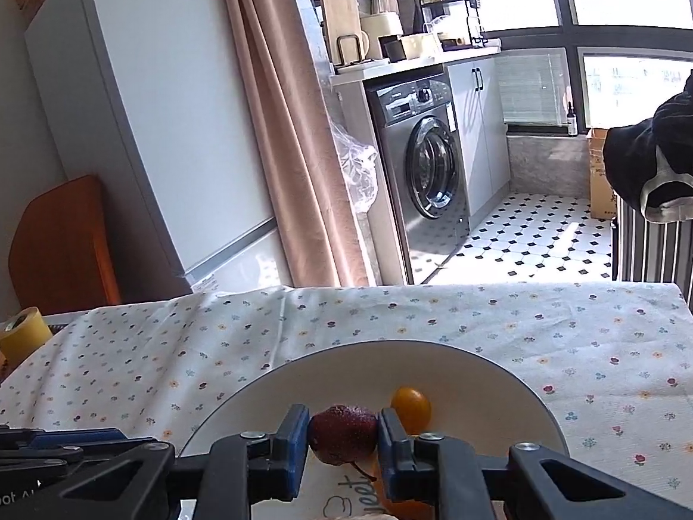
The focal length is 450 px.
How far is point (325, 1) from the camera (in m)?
1.27
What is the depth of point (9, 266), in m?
1.06
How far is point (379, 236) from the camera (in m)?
1.65
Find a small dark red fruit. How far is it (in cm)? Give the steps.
Location: (341, 433)
Edge pixels: (342, 405), (342, 464)
Span in the image = 464 - 405 = 59 px
Physical span: about 1.7 cm
Depth = focal length * physical span / span in the image = 450 * 1.7 / 59 = 13.0 cm
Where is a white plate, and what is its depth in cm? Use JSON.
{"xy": [483, 406], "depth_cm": 23.5}
